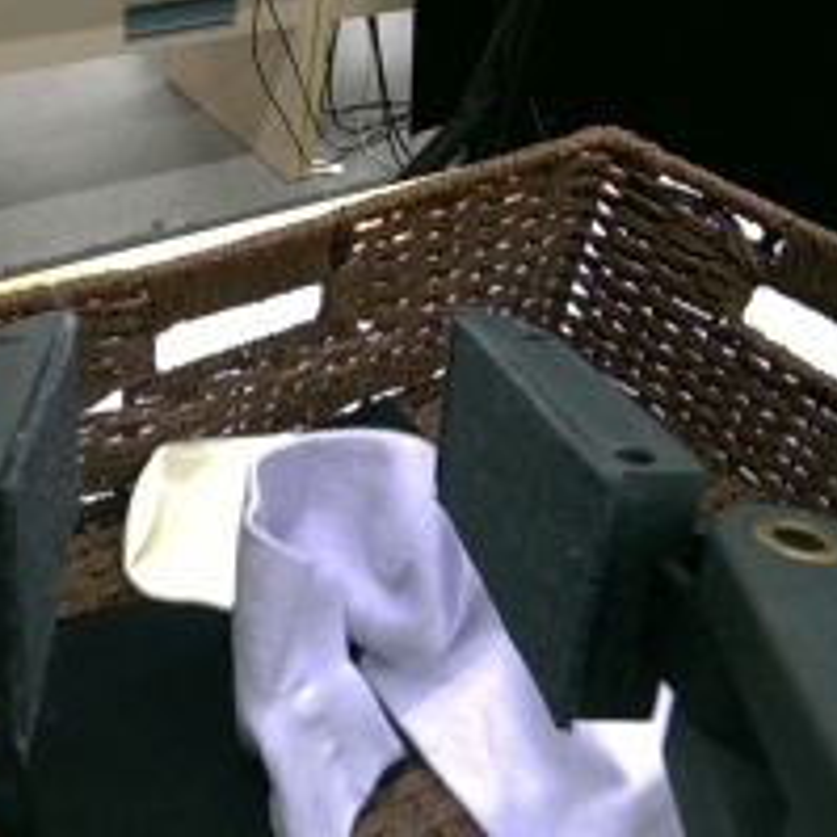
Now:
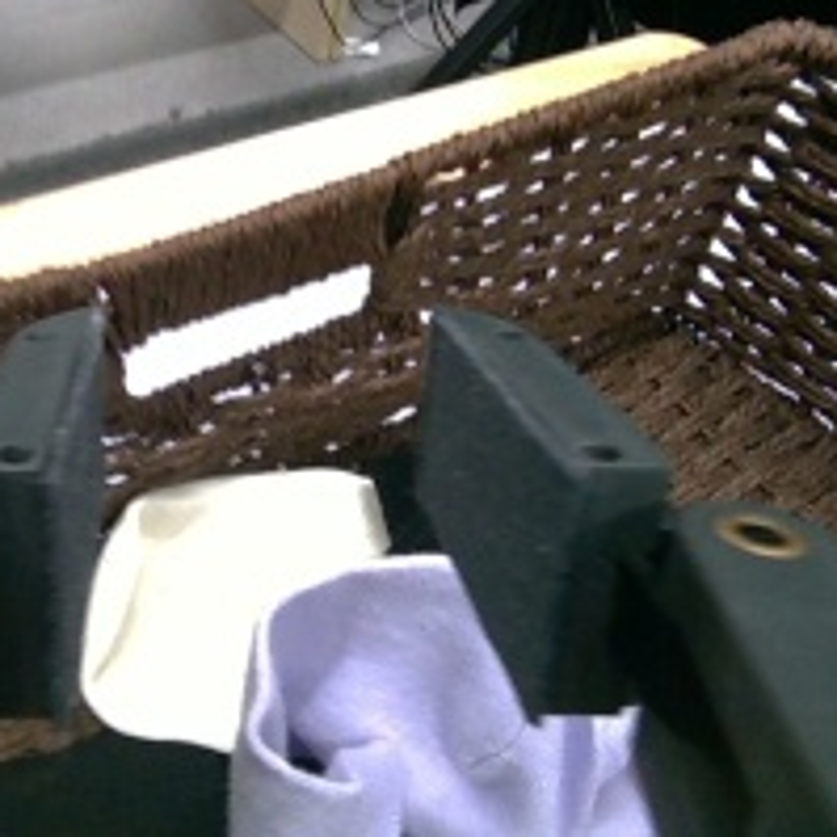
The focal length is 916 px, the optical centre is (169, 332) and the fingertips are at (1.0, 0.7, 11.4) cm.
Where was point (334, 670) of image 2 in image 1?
[299, 520]
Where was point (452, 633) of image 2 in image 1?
[370, 482]
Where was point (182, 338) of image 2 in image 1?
[194, 328]
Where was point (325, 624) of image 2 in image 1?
[292, 482]
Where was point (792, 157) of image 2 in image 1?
[615, 219]
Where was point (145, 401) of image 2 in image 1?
[166, 374]
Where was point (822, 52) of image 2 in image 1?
[624, 146]
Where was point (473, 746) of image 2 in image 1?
[385, 554]
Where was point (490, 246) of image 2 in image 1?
[404, 275]
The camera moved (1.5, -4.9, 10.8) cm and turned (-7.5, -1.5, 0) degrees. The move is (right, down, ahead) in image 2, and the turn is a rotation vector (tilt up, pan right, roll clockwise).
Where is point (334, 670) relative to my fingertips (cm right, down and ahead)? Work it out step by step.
In image 1: (299, 520)
Lens distortion: small
With the camera's turn undone = (299, 520) rotated by (7.5, 1.5, 0) degrees = (321, 398)
Shift in y = 398 - 670 = -272 px
Pixels from centre = 398 - 332 = 66 px
Depth = (focal length · move down - pixels from centre · move ahead) / shift = (916 · (-4.9) - 66 · 10.8) / (-272) = (-4488.4 - 712.8) / (-272) = -5201.2 / (-272) = 19.1 cm
Right of the camera = (x - centre x) · depth / focal length = (334 - 169) · 19.1 / 916 = 3.4 cm
Down from the camera = (y - centre y) · depth / focal length = (670 - 332) · 19.1 / 916 = 7.0 cm
From the fingertips = (right, down, depth) - fingertips = (3.4, 7.0, 19.1) - (1.0, 0.7, 11.4) = (2.4, 6.3, 7.7) cm
Between the fingers? no
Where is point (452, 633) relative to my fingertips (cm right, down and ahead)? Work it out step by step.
In image 1: (370, 482)
Lens distortion: small
With the camera's turn undone = (370, 482) rotated by (7.5, 1.5, 0) degrees = (393, 361)
Shift in y = 361 - 633 = -272 px
Pixels from centre = 361 - 332 = 29 px
Depth = (focal length · move down - pixels from centre · move ahead) / shift = (916 · (-4.9) - 29 · 10.8) / (-272) = (-4488.4 - 313.2) / (-272) = -4801.6 / (-272) = 17.7 cm
Right of the camera = (x - centre x) · depth / focal length = (452 - 169) · 17.7 / 916 = 5.5 cm
Down from the camera = (y - centre y) · depth / focal length = (633 - 332) · 17.7 / 916 = 5.8 cm
From the fingertips = (right, down, depth) - fingertips = (5.5, 5.8, 17.7) - (1.0, 0.7, 11.4) = (4.5, 5.1, 6.3) cm
Between the fingers? no
